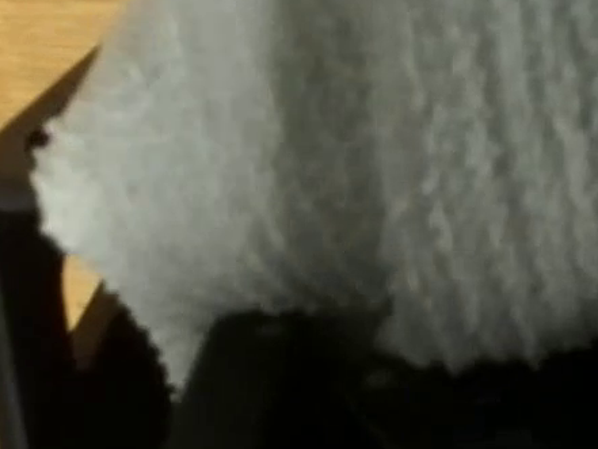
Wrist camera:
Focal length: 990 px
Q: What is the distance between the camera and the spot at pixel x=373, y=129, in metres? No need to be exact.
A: The depth is 0.11 metres.
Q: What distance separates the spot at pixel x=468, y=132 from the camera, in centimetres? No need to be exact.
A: Estimated at 10 centimetres.
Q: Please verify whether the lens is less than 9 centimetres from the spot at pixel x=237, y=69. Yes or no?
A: no
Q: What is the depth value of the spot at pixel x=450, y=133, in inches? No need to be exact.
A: Estimated at 4 inches.
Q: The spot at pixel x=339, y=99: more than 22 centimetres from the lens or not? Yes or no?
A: no
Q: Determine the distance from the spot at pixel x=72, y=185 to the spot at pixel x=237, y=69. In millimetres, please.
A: Best guess: 23 millimetres.
